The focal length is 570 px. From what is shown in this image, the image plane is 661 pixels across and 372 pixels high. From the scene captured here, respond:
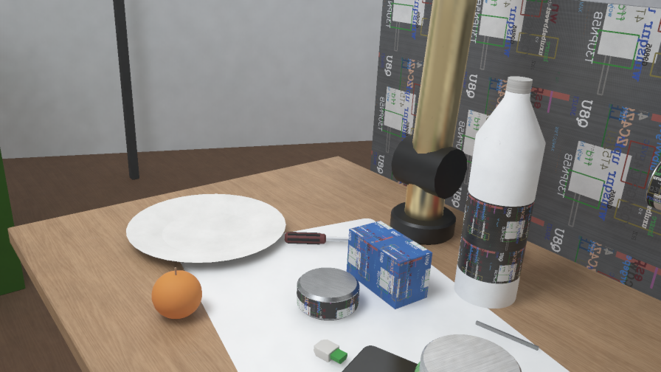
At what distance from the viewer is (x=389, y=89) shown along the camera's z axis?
4.458 ft

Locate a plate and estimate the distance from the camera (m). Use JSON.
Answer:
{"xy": [206, 228], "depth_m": 0.978}

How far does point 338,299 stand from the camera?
743mm

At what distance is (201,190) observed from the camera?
3.751ft

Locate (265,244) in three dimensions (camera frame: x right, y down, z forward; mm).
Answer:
(-103, 93, 909)

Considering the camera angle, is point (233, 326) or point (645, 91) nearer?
point (233, 326)

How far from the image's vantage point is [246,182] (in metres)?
1.190

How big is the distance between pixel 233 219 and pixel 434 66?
0.430 metres

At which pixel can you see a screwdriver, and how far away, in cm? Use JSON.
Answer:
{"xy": [311, 238], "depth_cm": 94.1}

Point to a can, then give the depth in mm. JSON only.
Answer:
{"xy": [327, 294], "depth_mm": 749}

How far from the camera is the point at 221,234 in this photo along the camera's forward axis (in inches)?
37.81

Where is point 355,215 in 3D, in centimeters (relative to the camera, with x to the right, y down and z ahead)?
(4.7, 5.4, 106.5)

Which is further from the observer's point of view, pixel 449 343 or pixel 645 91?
pixel 645 91

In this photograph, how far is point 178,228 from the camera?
3.194 ft

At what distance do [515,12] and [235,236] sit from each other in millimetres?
649

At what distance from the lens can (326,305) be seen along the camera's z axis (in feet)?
2.431

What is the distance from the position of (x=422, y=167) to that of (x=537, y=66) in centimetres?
31.9

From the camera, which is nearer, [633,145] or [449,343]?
[449,343]

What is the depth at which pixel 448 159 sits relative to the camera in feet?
3.015

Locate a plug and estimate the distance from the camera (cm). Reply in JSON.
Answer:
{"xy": [329, 351], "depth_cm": 67.6}

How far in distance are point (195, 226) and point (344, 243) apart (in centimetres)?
25.7
